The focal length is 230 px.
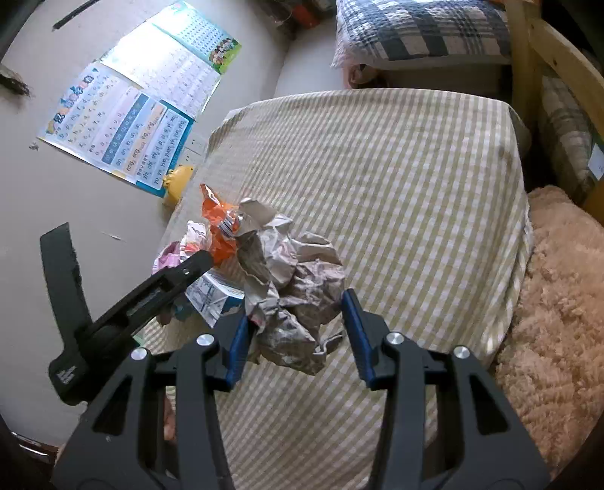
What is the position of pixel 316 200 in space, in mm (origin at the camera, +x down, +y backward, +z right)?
(-36, -232, 16)

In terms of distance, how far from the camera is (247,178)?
1.048 ft

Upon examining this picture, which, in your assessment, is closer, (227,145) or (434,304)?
(434,304)

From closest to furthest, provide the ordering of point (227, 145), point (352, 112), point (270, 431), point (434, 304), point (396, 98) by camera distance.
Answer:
1. point (434, 304)
2. point (270, 431)
3. point (396, 98)
4. point (352, 112)
5. point (227, 145)

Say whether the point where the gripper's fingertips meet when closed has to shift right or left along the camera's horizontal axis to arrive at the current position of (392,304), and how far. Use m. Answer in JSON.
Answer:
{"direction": "right", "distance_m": 0.066}

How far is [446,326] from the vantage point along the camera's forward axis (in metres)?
0.128

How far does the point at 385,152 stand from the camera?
0.199m

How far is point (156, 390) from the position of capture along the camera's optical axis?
5.4cm

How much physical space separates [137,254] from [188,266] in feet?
2.142

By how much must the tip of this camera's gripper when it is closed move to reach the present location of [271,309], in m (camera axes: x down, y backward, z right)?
(-0.007, 0.040, -0.013)

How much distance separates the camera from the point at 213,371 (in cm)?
6.1

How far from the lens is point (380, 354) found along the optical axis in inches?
2.64

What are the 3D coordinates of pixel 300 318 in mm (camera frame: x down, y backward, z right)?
(34, -94, 0)

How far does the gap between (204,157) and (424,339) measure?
0.489 m

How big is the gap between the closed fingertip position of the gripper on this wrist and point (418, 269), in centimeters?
8.9

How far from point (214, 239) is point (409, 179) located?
19.8 cm

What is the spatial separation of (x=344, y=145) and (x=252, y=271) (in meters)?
0.186

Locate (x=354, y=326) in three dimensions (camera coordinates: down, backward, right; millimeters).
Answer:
(35, -85, 21)

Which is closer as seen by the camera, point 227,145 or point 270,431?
point 270,431

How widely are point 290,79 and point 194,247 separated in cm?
143.8

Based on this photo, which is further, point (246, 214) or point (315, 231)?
point (315, 231)

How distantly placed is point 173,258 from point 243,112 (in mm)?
304

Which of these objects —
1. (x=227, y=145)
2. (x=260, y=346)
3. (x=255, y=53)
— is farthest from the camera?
(x=255, y=53)

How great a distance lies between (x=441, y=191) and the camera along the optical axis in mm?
157

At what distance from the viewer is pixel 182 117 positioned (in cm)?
79.2

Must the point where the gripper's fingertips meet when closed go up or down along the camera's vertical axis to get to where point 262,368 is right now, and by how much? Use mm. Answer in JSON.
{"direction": "down", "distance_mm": 95}

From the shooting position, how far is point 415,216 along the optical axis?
0.166m
